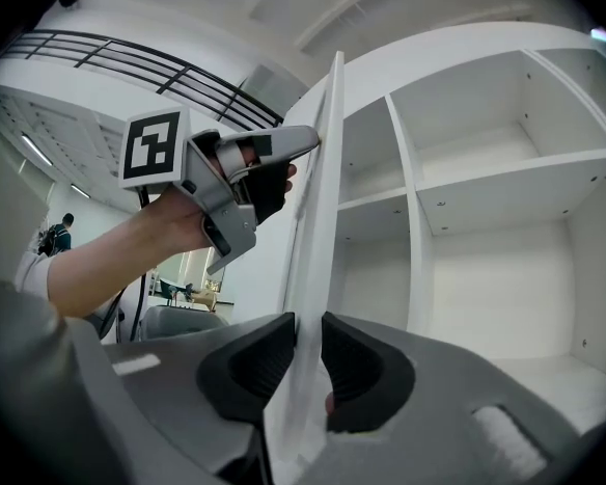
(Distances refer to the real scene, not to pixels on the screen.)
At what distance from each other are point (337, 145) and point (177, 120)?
146 millimetres

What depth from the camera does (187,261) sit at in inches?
190.66

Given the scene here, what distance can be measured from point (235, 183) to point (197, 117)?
72.89 inches

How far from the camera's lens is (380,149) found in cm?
46.0

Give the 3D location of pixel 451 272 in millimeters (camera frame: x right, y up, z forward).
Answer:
(363, -76, 293)

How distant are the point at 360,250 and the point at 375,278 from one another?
10.6 cm

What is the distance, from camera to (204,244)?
14.7 centimetres

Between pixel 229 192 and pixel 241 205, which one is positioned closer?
pixel 229 192

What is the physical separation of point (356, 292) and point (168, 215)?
0.505m

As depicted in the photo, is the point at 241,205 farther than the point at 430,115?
No

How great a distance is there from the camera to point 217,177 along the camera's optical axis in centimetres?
11.0

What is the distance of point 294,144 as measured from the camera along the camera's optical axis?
14.0 centimetres

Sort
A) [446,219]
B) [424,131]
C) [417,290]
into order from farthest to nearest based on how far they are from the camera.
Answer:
1. [424,131]
2. [446,219]
3. [417,290]

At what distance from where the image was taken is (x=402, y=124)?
268mm

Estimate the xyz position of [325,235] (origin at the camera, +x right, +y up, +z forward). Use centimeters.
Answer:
(1.8, 0.6, 12.5)

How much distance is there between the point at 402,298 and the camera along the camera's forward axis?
0.368 metres

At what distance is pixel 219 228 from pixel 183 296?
5.125 m

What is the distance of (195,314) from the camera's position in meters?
0.820

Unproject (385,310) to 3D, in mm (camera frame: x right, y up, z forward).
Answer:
(233, -193, 395)

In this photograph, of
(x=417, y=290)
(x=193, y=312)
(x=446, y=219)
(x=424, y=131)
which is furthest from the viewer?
(x=193, y=312)

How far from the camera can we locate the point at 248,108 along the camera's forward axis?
1712 mm

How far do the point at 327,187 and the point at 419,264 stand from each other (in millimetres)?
157

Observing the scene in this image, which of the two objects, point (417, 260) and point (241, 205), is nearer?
point (241, 205)
